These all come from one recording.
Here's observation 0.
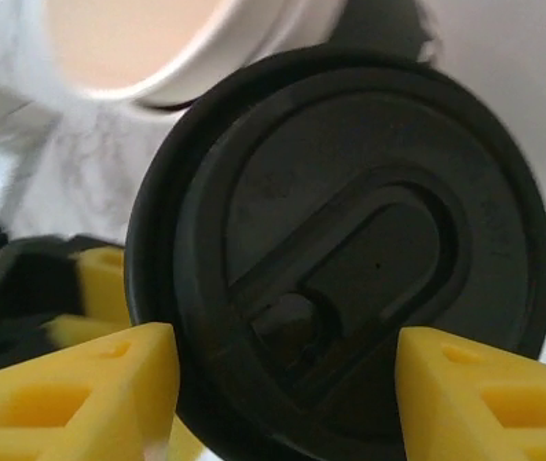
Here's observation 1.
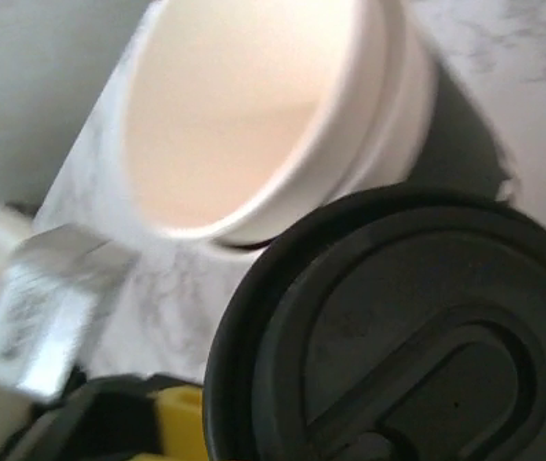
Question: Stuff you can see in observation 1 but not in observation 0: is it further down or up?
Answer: Up

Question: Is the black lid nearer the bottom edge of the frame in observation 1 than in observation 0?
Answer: Yes

